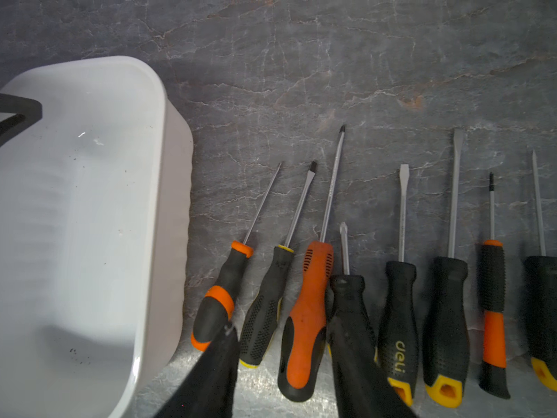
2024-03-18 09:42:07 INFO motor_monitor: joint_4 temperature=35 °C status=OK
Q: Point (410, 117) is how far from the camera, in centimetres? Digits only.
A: 20.2
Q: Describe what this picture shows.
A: Several screwdrivers are laid out in a row beside an open plastic container, with dark gripper fingers visible at the bottom edge.
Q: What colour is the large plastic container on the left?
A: White
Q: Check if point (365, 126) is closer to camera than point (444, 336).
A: No.
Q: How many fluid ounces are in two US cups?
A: There are 16 US fluid ounces in two US cups.
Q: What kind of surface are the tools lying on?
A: A dark grey, stone-look surface
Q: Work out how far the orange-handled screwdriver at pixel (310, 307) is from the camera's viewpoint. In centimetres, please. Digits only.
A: 16.7
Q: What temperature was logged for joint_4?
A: 35 °C
